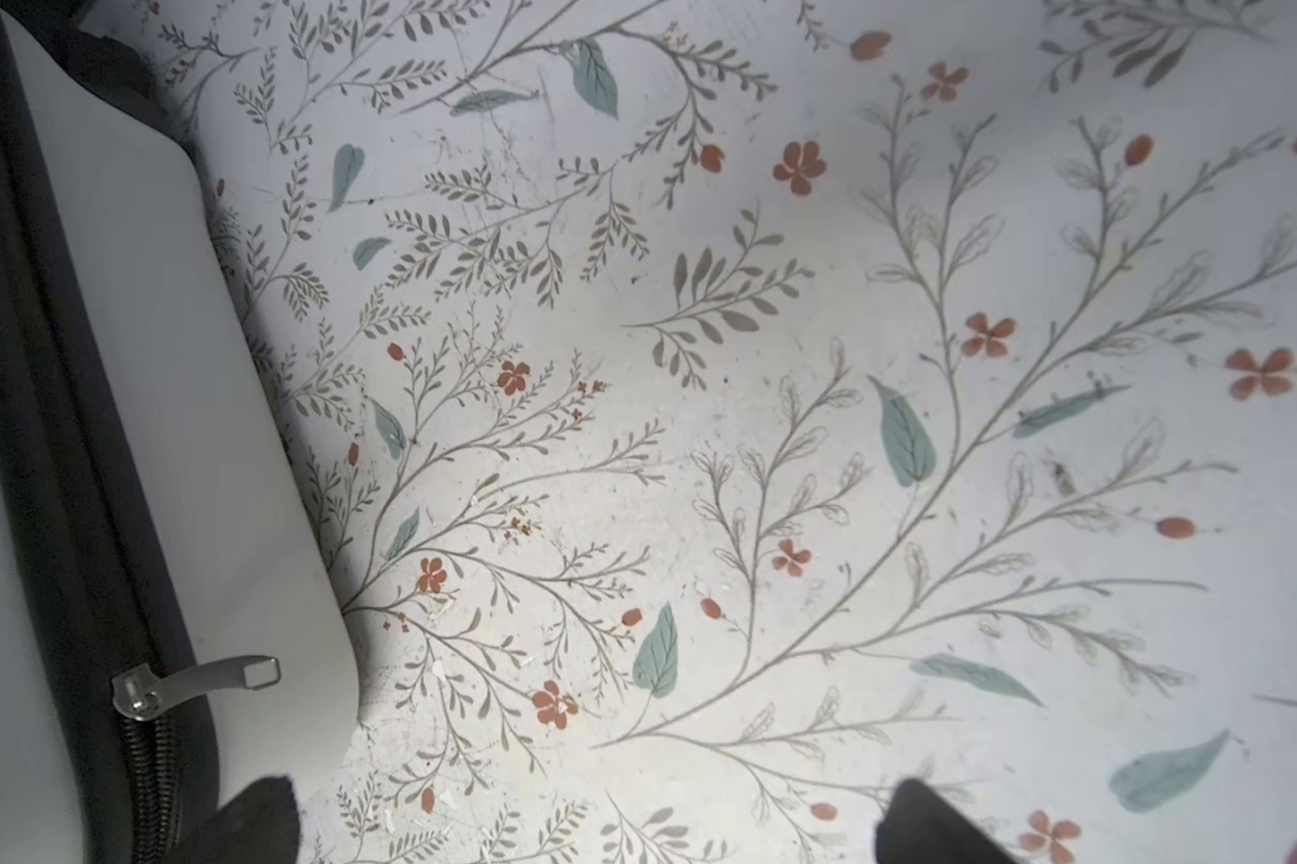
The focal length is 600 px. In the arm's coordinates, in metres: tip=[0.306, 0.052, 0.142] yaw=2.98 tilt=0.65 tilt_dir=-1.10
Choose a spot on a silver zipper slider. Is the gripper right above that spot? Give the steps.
Silver zipper slider: at (147, 694)
Going straight down, the gripper lands at: (733, 636)
Offset right in the image: about -0.152 m
Offset up in the image: about -0.008 m
Image right, in the arm's axes = (cos(yaw), sin(yaw)) = (cos(2.98), sin(2.98)) = (-0.987, 0.161)
Image up, in the arm's axes = (-sin(yaw), cos(yaw)) = (-0.161, -0.987)
Move = offset right * image right + offset up * image up = -0.152 * (-0.987, 0.161) + (-0.008) * (-0.161, -0.987) = (0.151, -0.017) m
New position = tip + move = (0.306, 0.052) + (0.151, -0.017) = (0.457, 0.035) m
Distance to move = sqrt(0.151^2 + (-0.017)^2) = 0.152 m
Lined up (within 0.02 m)? 0.152 >= 0.02, so no
